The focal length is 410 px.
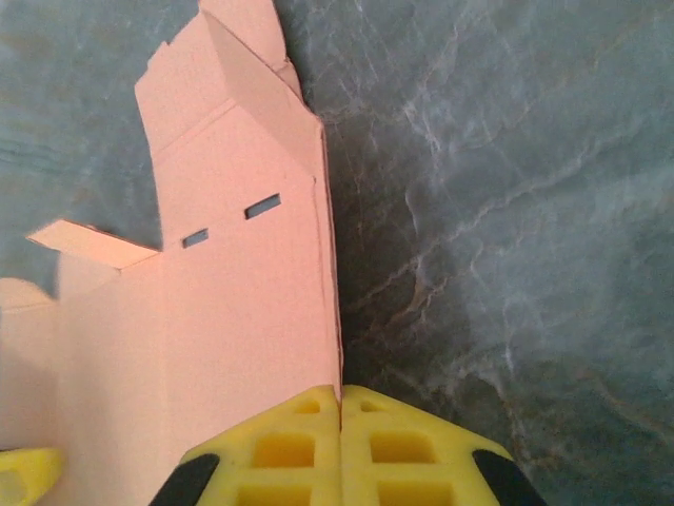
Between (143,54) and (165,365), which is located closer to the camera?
(165,365)

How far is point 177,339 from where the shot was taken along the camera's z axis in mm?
181

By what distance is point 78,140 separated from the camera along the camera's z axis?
268 mm

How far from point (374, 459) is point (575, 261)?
6.0 centimetres

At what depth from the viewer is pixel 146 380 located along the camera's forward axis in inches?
7.73

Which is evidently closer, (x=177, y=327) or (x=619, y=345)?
(x=619, y=345)

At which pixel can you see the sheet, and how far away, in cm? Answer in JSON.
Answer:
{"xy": [279, 264], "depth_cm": 14.3}

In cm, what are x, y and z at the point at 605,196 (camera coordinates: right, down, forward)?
(5.6, -1.1, 8.7)

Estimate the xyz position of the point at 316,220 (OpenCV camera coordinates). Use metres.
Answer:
(-0.008, -0.009, 0.132)

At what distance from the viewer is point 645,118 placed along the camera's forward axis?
0.084 meters

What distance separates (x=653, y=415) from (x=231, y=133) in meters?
0.154

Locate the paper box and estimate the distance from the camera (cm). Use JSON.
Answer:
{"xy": [242, 306], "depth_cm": 15.4}

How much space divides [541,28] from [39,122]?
365 mm

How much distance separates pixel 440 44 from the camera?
0.369ft

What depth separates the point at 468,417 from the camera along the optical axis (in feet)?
0.337

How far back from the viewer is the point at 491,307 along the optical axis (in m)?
0.101

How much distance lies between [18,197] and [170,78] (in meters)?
0.251

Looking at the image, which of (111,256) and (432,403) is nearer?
(432,403)

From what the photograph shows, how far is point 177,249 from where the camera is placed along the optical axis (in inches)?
7.25
